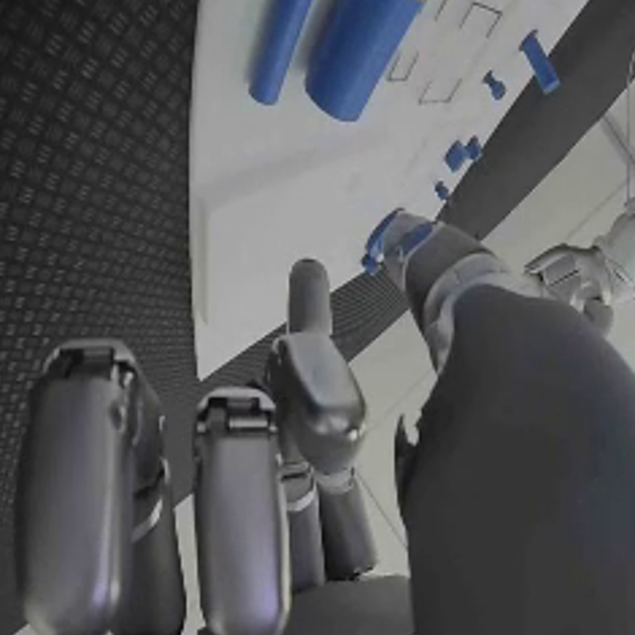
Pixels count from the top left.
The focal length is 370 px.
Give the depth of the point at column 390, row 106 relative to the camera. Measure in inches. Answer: about 9.3 inches
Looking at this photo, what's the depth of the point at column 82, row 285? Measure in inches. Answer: about 7.0 inches
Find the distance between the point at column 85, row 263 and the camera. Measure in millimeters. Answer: about 169 millimeters
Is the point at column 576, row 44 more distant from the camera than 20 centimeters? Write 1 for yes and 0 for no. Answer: 1
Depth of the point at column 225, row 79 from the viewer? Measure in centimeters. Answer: about 14.7 centimeters
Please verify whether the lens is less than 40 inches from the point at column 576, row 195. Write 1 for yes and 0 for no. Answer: 0
